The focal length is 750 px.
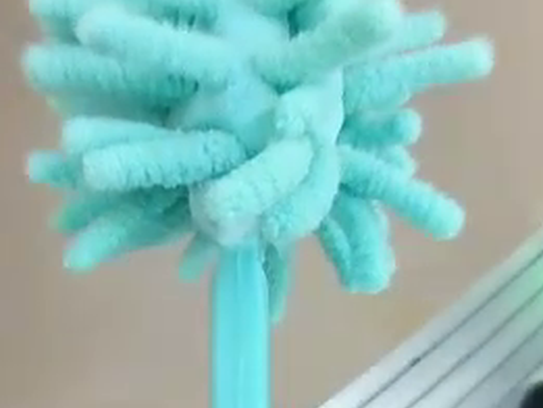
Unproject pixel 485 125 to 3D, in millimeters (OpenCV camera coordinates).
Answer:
(168, -65, 578)

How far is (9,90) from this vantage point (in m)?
0.417

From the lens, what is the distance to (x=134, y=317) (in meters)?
0.427

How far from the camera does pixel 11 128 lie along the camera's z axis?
414 millimetres

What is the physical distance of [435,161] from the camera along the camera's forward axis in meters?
0.548

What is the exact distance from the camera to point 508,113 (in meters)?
0.593

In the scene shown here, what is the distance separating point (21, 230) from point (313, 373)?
0.667 ft

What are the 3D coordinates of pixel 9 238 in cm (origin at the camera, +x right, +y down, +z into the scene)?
(-14.6, 1.6, 40.2)

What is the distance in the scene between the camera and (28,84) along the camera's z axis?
0.422 metres

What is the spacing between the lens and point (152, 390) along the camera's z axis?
16.67 inches

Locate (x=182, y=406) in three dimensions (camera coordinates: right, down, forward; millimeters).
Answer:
(-52, 119, 429)

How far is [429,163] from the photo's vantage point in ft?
1.789

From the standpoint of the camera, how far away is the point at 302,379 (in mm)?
467

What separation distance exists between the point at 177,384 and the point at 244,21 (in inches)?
13.69
